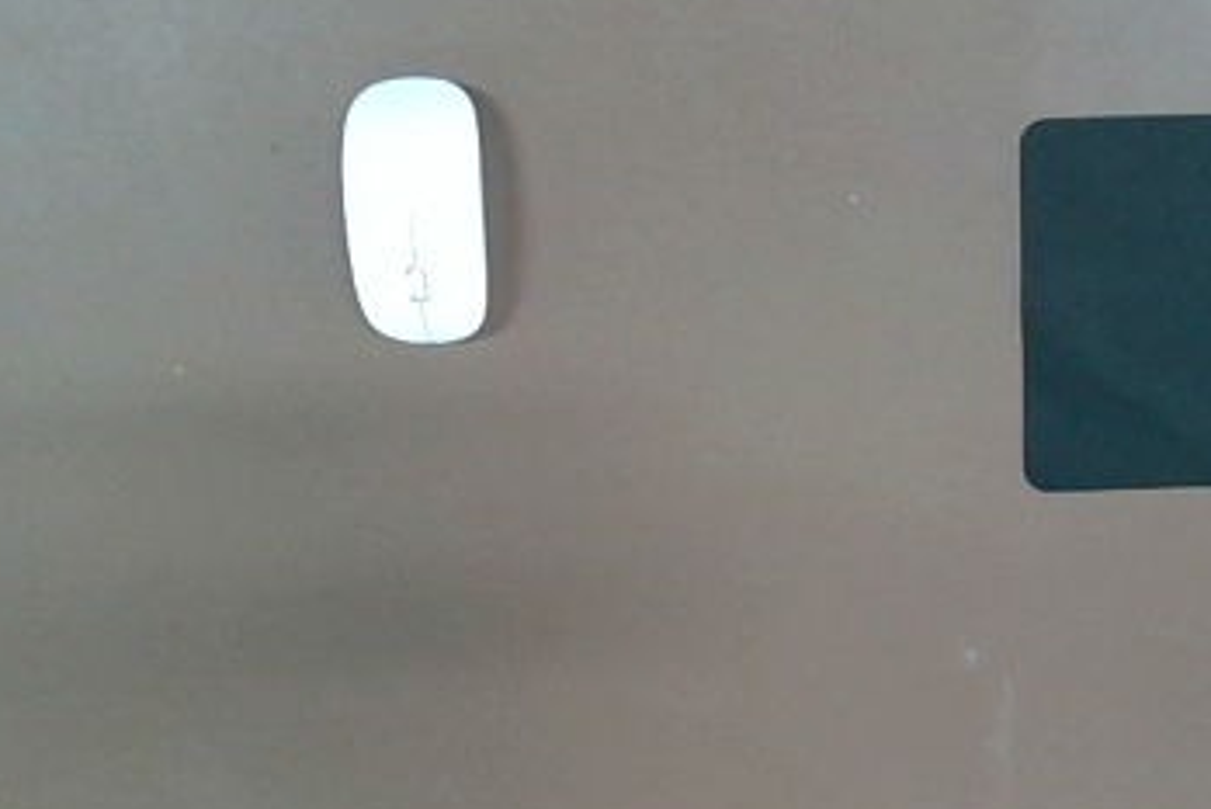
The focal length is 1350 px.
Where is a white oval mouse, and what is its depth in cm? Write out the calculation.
Pixel: (418, 213)
Edge pixels: (414, 78), (414, 345)
Apparent size = 345 - 78 = 267 px
Real size: about 11.5 cm
Depth = focal length * real size / apparent size = 1350 * 11.5 / 267 = 58.1 cm
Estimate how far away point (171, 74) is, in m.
0.573
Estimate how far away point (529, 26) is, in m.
0.567
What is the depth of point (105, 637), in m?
0.620
